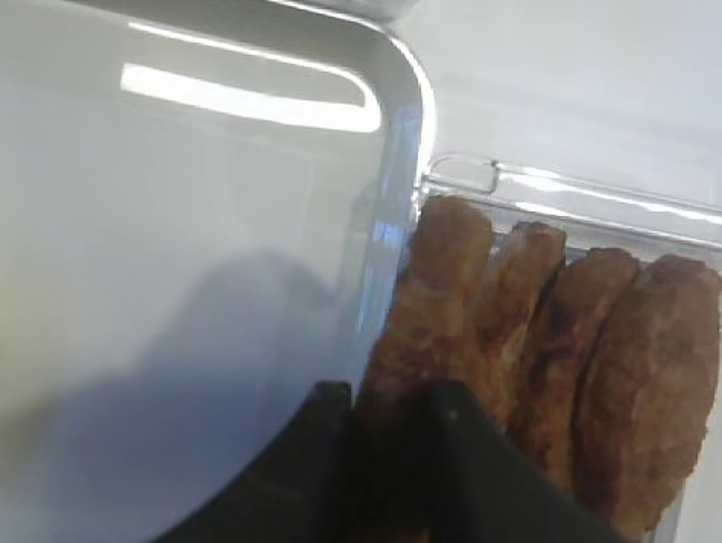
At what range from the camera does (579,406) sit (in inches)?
7.89

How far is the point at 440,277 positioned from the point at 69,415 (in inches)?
6.56

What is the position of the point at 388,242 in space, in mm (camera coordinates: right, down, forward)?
(9, -10, 251)

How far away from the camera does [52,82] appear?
9.51 inches

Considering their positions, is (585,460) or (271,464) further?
(585,460)

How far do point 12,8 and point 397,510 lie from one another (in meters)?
0.206

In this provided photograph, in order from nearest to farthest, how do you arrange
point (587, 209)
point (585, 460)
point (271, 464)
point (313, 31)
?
point (271, 464)
point (585, 460)
point (313, 31)
point (587, 209)

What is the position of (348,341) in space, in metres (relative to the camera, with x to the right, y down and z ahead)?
(-0.004, 0.024, 0.255)

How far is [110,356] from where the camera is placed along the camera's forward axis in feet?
0.811

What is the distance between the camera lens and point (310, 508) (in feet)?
0.259

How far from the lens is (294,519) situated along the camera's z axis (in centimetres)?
7.6

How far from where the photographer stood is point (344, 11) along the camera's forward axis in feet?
0.756

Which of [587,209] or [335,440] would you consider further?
[587,209]

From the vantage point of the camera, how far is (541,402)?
0.655 ft

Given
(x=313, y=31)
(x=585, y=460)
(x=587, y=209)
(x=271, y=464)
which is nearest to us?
(x=271, y=464)

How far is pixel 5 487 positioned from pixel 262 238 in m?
0.115

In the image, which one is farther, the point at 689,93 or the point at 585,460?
the point at 689,93

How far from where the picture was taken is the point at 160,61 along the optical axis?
245 mm

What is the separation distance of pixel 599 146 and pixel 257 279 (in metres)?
0.129

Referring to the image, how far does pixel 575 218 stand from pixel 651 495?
0.315 feet

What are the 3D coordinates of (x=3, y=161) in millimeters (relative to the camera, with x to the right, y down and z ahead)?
(-112, -34, 241)

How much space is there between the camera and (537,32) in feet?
0.847

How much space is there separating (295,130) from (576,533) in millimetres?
197
